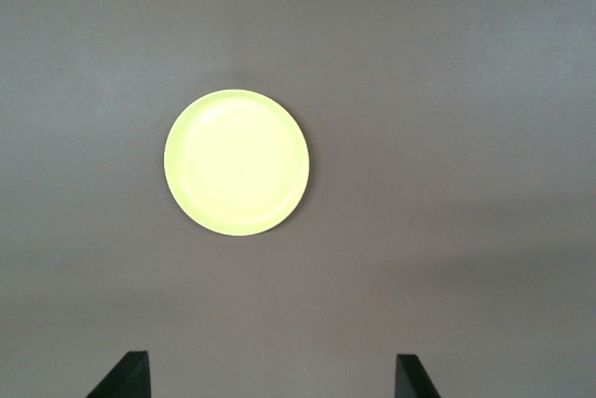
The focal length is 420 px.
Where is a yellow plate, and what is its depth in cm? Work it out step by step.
Pixel: (235, 159)
Edges: (236, 90), (236, 235)
Span in the image = 235 - 90 = 145 px
Real span: about 18.7 cm
Depth = focal length * real span / span in the image = 420 * 18.7 / 145 = 54.2 cm
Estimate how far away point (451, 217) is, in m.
0.555
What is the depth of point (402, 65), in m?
0.520
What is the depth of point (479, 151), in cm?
53.7
